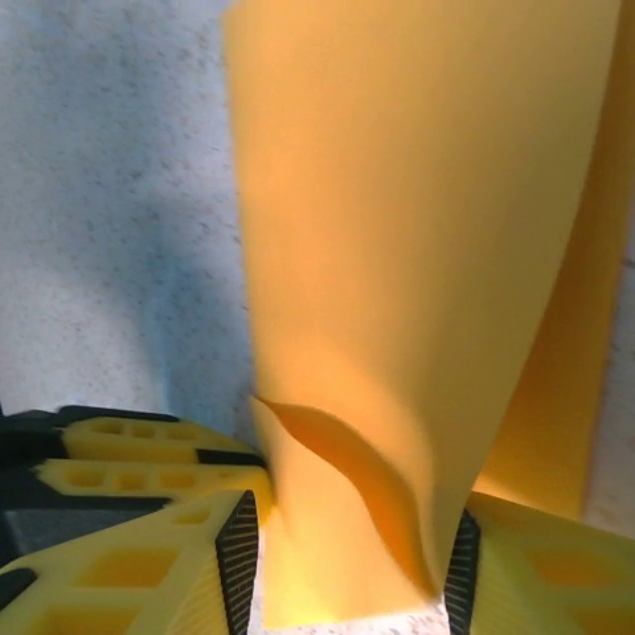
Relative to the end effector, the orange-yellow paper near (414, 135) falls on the right.
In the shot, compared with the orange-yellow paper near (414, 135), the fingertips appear lower.
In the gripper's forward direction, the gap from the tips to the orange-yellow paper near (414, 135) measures 3.9 cm.
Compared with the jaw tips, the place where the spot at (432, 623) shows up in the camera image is lower.
